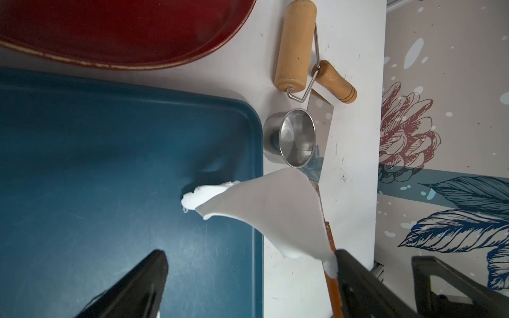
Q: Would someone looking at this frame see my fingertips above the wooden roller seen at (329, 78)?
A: No
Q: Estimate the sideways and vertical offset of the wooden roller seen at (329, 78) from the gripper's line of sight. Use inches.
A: Right: 4.6 inches, then up: 2.5 inches
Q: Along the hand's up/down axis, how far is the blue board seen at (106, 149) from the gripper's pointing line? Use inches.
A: Up: 1.2 inches
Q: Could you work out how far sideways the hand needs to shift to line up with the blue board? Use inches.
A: Left: 4.3 inches
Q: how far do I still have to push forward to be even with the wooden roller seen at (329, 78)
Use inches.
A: 8.7 inches
